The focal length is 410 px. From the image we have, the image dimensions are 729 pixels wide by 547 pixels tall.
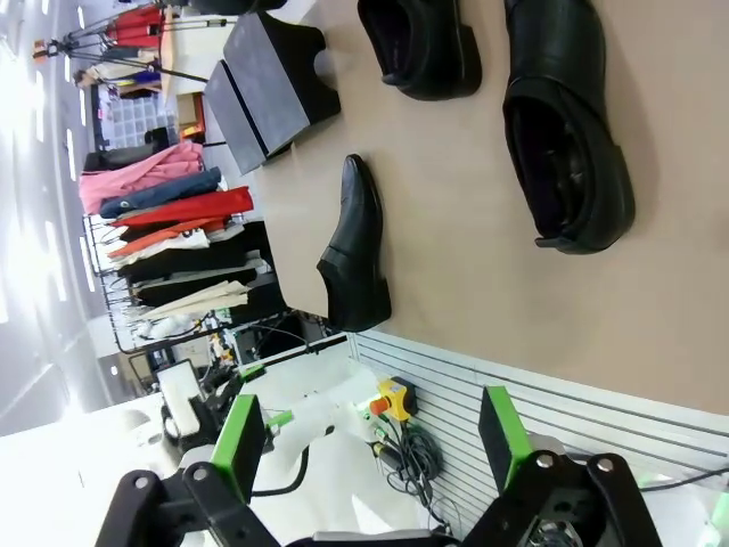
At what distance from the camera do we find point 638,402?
0.45 m

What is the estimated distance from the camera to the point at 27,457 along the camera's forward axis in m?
1.21

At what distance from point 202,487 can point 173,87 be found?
14.186ft

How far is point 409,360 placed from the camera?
930 mm

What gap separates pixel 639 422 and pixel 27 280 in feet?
15.64

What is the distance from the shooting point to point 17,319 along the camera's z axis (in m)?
2.83

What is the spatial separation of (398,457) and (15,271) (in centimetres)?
399.3

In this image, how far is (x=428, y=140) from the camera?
48.3 centimetres

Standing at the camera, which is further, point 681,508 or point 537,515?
point 681,508

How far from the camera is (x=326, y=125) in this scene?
687mm

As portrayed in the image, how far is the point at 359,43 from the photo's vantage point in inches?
21.20

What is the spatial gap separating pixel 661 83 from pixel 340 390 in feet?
3.13

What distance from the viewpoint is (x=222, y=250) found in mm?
2080

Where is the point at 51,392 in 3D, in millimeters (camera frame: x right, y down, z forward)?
(-3169, 1134, 3220)

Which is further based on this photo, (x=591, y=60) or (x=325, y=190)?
(x=325, y=190)

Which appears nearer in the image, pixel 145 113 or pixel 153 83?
pixel 153 83

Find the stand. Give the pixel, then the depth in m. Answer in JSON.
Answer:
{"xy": [268, 86], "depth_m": 0.643}

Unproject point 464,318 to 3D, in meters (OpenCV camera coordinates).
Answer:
(0.126, 0.049, 0.516)
